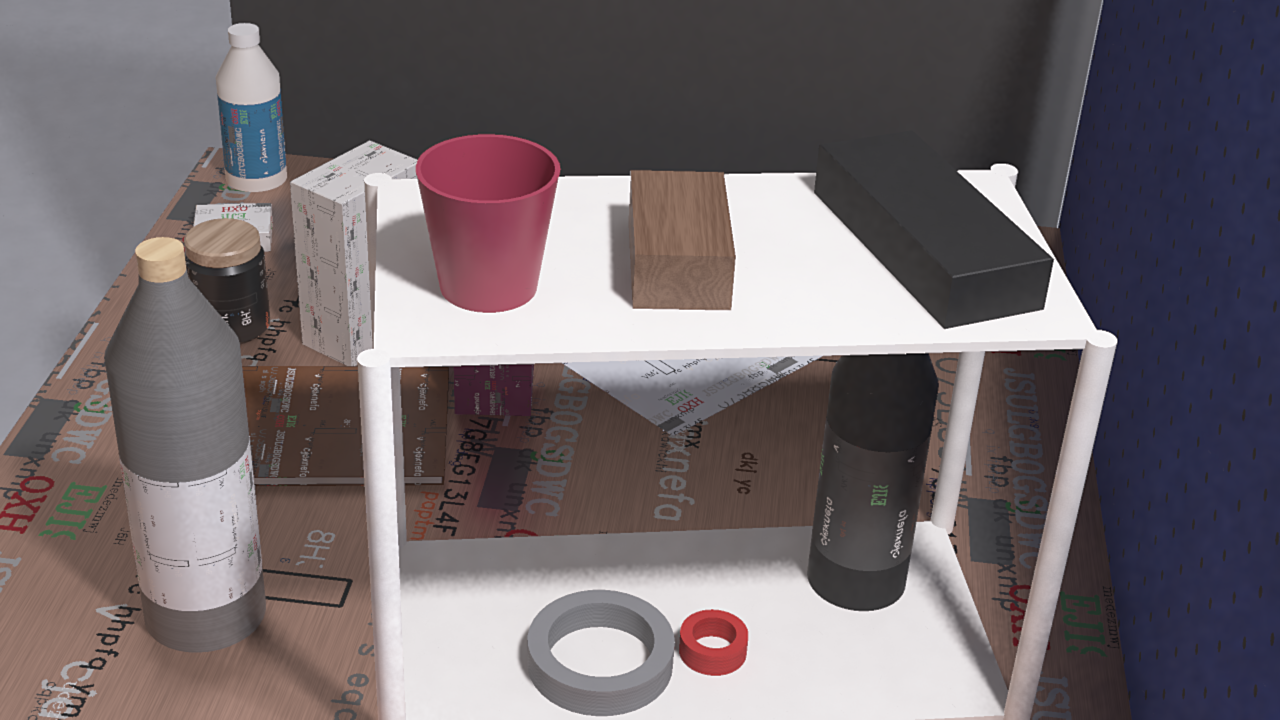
From the camera, how far is the block near (680, 241), in meters? Leave out the unit.
Answer:
1.08
The cup near (488, 234) or the spot at pixel (1158, 328), which one's closer?
Answer:
cup near (488, 234)
what depth is the spot at pixel (1113, 11) at
Answer in meters. Leave out the unit.
Answer:
1.66
Distance from the block near (680, 241) to the cup near (488, 234), in meters? Leave out the unit.
Answer:
0.12
Estimate depth: the box near (933, 229). Answer in meters. Leave out the unit.
Answer:
1.11
From this vantage point, how far off is the spot at pixel (706, 397), in meters? Leave out the unit.
Answer:
1.58
